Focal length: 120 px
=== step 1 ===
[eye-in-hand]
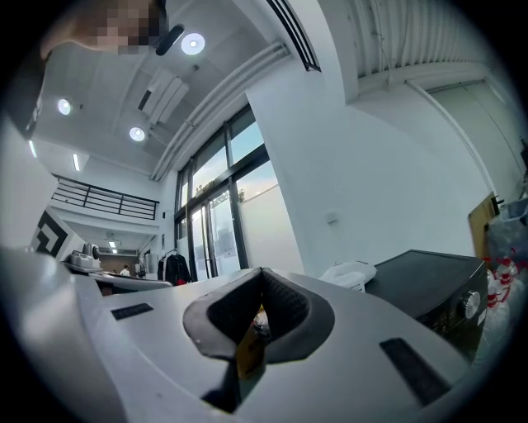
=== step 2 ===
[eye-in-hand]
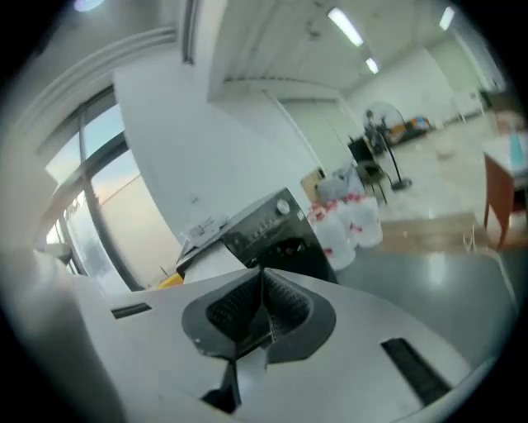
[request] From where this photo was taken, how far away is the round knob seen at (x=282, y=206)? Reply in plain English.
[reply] Estimated at 0.54 m.
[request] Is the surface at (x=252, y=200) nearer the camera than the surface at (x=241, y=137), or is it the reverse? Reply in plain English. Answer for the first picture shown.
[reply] The surface at (x=252, y=200), by the look of it.
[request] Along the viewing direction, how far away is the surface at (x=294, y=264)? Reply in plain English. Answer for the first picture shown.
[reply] The camera is 1.43 m from the surface at (x=294, y=264).
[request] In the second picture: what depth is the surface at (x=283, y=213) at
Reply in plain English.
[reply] Close to 0.55 m.
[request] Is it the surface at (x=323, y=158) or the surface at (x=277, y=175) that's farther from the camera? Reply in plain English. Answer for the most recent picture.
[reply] The surface at (x=323, y=158) is the more distant one.
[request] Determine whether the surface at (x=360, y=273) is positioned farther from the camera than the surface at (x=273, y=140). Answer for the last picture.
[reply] No.
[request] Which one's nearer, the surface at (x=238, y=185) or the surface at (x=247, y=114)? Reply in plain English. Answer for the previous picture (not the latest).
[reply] Should be the surface at (x=238, y=185).
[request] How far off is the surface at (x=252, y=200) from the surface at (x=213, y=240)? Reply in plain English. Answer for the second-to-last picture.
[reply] Around 1.10 m, point to point.
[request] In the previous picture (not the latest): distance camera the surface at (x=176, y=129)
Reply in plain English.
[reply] Approximately 3.37 m.
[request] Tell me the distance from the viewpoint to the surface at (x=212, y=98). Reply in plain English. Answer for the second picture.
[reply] 1.33 m.
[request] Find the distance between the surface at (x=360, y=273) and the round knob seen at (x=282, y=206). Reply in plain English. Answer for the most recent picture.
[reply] The distance is about 0.88 m.
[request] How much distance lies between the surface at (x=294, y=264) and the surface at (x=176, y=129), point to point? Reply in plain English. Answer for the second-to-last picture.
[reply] Estimated: 5.18 m.
